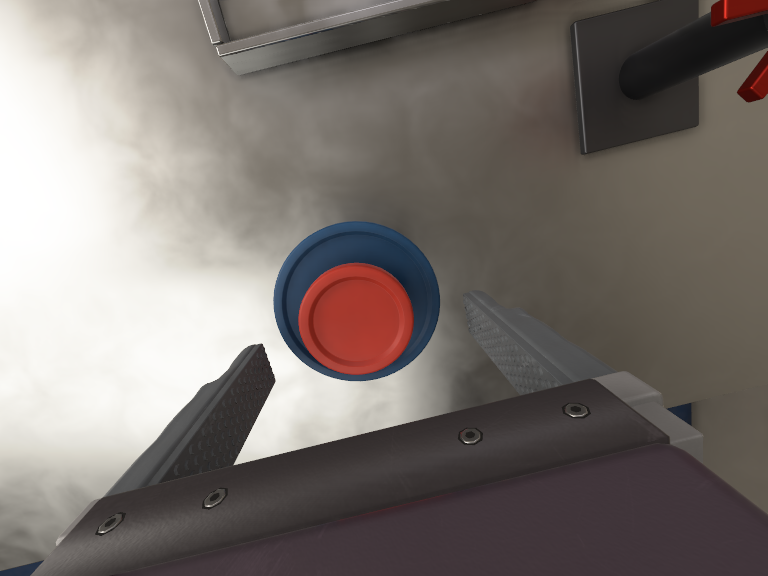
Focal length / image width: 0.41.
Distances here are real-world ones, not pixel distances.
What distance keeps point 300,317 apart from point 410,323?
0.053 metres

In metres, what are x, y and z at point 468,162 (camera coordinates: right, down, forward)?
(0.073, -0.108, 0.287)

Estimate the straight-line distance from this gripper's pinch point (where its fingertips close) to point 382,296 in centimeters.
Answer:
3.3

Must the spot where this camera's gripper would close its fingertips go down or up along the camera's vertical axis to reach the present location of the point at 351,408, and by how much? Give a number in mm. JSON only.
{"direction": "down", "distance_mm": 95}

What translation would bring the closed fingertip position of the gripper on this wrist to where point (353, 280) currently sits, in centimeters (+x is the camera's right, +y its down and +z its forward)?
(-0.6, -3.1, -2.5)

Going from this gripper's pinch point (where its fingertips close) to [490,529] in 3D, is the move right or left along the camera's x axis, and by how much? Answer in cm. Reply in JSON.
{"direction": "right", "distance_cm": 2.4}

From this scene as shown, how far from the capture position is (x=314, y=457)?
0.068 m

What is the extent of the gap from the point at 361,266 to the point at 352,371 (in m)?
0.054

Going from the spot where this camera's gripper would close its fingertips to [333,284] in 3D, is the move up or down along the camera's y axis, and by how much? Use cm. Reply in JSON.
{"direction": "up", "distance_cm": 2.9}

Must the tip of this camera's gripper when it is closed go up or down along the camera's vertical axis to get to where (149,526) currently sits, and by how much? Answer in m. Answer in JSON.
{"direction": "down", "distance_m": 0.016}

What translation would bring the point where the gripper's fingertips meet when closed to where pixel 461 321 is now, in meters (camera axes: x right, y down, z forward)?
(0.084, 0.005, 0.139)

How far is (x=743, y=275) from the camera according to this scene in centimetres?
32.7

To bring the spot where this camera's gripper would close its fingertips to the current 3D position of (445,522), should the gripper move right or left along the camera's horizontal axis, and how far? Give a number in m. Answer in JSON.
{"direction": "right", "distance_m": 0.018}

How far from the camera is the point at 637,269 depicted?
0.319 m

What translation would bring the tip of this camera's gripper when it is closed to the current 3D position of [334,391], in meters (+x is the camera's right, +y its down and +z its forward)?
(-0.040, 0.076, 0.149)

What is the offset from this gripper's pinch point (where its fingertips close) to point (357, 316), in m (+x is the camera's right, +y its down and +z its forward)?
(-0.004, -0.013, -0.020)

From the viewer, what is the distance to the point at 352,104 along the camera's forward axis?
0.272m

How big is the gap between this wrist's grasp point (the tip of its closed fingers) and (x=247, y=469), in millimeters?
116

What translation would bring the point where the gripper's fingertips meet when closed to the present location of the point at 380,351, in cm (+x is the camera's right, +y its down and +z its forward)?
(0.7, 0.5, -1.5)

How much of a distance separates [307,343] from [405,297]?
5.3 centimetres
